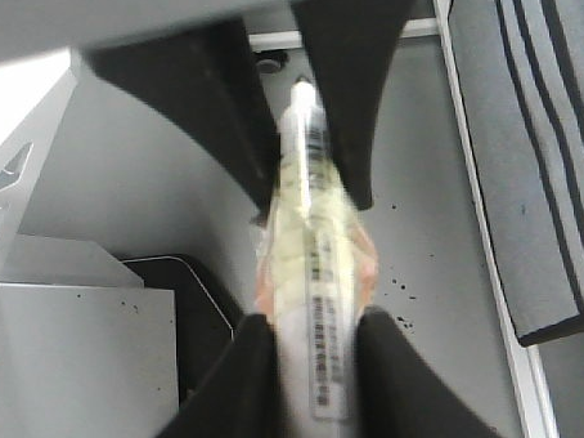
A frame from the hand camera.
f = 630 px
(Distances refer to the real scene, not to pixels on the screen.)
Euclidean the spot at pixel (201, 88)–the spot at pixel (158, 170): 42.0in
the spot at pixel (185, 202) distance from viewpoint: 44.7in
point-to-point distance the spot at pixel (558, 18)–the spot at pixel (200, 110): 16.4in
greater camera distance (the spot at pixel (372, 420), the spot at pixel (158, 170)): the spot at pixel (158, 170)
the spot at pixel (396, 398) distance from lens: 3.3in
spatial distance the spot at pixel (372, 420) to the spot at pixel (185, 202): 41.7in
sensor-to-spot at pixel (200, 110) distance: 4.7in
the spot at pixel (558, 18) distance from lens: 17.9in
